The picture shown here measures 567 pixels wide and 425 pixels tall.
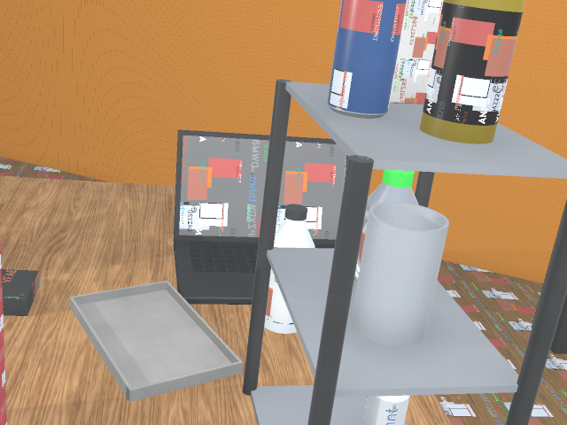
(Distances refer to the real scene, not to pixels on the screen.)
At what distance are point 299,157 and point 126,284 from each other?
38.7 centimetres

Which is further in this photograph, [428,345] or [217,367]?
[217,367]

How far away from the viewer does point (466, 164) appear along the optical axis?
0.482 m

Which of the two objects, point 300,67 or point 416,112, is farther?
point 300,67

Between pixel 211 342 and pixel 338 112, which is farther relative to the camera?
pixel 211 342

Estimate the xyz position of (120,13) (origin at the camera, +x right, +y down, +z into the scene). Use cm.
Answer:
(-73.6, -90.1, 312.2)

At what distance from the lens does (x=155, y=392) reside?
0.810 metres

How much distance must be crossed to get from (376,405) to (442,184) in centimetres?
223.3

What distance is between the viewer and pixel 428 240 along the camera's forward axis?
0.570m

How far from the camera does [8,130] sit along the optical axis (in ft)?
11.581

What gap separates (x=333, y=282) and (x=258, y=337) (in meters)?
0.333

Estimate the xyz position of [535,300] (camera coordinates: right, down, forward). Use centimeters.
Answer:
(99.0, 34.6, 270.9)

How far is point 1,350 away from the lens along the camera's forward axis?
66.6 cm

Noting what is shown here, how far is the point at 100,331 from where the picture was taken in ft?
3.020

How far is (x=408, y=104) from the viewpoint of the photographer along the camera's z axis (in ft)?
2.167

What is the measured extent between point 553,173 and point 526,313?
2.253 meters

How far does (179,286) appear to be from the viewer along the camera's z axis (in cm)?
104.6
